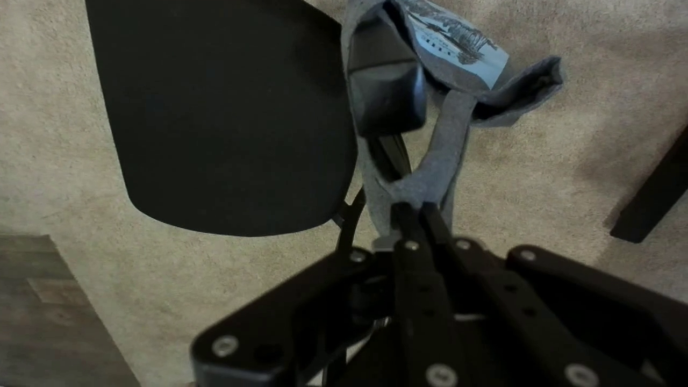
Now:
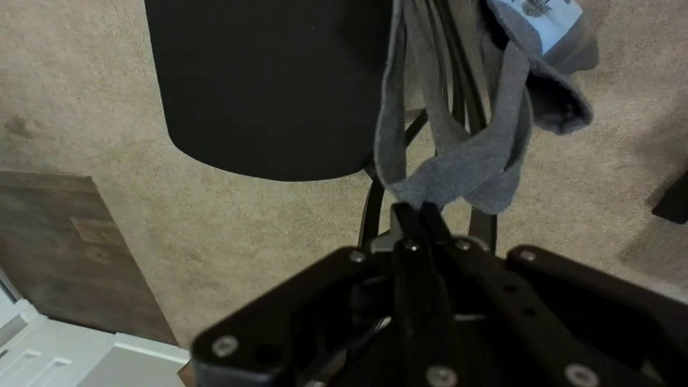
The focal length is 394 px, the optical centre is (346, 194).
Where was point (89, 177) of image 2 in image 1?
[47, 236]
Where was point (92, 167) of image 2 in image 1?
[50, 225]
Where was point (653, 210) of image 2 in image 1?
[611, 232]
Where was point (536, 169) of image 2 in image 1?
[499, 199]
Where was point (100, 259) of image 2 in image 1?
[61, 320]
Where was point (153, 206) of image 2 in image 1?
[118, 260]
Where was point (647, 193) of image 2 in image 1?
[604, 216]
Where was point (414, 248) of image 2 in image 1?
on the gripper
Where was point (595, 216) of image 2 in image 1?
[559, 241]
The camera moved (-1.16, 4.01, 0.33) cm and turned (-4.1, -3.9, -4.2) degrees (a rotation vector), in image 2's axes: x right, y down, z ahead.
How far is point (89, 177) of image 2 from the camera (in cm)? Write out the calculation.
Same point in image 1: (47, 236)
Lens distortion: small
With the camera's turn undone = (47, 236) rotated by (4.1, 3.9, 4.2) degrees = (87, 186)
Disparity in y = 186 - 177 = 9 px, too small to triangulate
Estimated depth ≈ 169.9 cm
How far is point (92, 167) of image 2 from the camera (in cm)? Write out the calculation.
Same point in image 1: (50, 225)
Lens distortion: small
With the camera's turn undone = (50, 225) rotated by (4.1, 3.9, 4.2) degrees = (90, 176)
Disparity in y = 176 - 167 = 9 px, too small to triangulate
Estimated depth ≈ 165.0 cm
